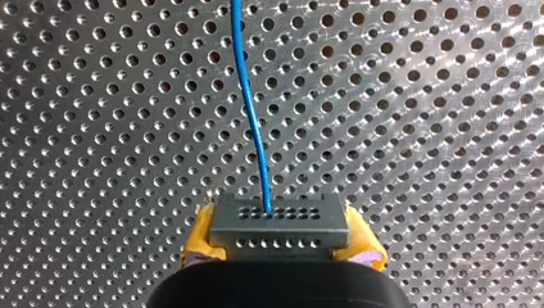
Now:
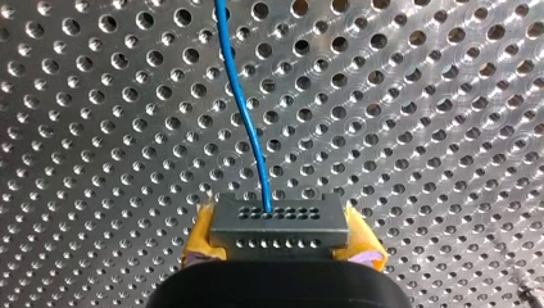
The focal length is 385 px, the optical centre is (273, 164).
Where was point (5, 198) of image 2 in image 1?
[103, 266]
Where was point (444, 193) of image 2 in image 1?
[428, 278]
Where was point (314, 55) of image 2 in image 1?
[335, 182]
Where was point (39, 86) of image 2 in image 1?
[148, 193]
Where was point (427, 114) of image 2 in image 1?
[413, 223]
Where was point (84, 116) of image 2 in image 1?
[174, 213]
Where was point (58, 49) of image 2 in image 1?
[166, 171]
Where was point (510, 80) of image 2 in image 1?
[468, 204]
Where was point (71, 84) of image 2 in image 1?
[170, 192]
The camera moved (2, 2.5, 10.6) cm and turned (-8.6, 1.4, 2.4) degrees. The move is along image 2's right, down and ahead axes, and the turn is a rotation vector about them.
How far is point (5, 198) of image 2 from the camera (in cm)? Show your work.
In image 1: (103, 266)
Lens distortion: small
Corrected for the turn = (103, 266) rotated by (8.6, -1.4, -2.4) degrees = (100, 214)
Parallax in x = 100 - 5 = 95 px
Pixels from centre = 100 - 273 = -173 px
Depth = (focal length × move right - pixels from centre × move ahead) / parallax = (385 × 2 - (-173) × 10.6) / 95 = (770 - (-1833.8)) / 95 = 2603.8 / 95 = 27.4 cm
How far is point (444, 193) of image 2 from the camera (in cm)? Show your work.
In image 1: (428, 278)
Lens distortion: small
Corrected for the turn = (428, 278) rotated by (8.6, -1.4, -2.4) degrees = (416, 211)
Parallax in x = 416 - 444 = -28 px
Pixels from centre = 416 - 273 = 143 px
Depth = (focal length × move right - pixels from centre × move ahead) / parallax = (385 × 2 - 143 × 10.6) / (-28) = (770 - 1515.8) / (-28) = -745.8 / (-28) = 26.6 cm
